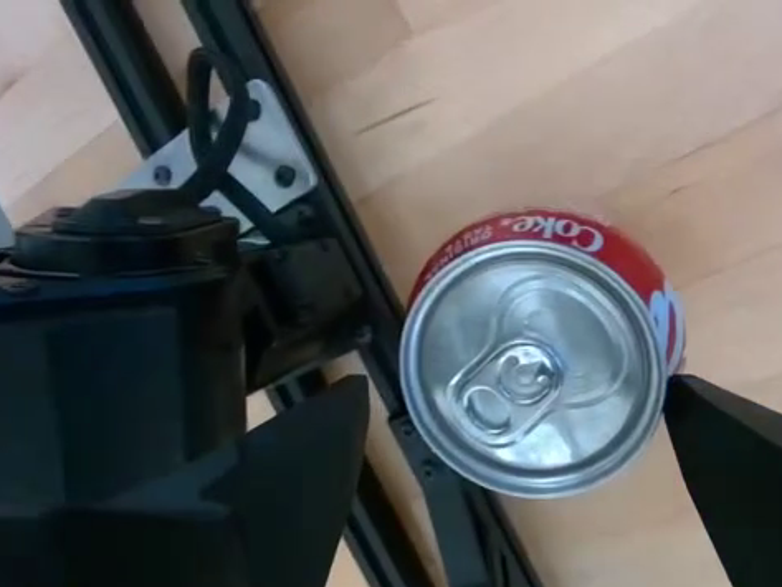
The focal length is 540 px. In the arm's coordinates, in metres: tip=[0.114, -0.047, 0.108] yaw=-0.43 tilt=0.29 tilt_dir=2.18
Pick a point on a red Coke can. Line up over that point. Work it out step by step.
Red Coke can: pixel (536, 357)
Going straight down, the gripper lands at: (516, 394)
Gap right in the image ≈ 0.004 m
Gap up in the image ≈ 0.008 m
Image right, in the arm's axes = (cos(yaw), sin(yaw)) = (cos(-0.43), sin(-0.43)) = (0.909, -0.417)
Image up, in the arm's axes = (-sin(yaw), cos(yaw)) = (0.417, 0.909)
Move = gap right × image right + gap up × image up = 0.004 × (0.909, -0.417) + 0.008 × (0.417, 0.909) = (0.007, 0.006) m
Target = tip + move = (0.114, -0.047) + (0.007, 0.006) = (0.121, -0.041) m
Distance to move = √(0.007² + 0.006²) = 0.009 m
Already lined up (within 0.02 m)? 0.009 < 0.02, so yes
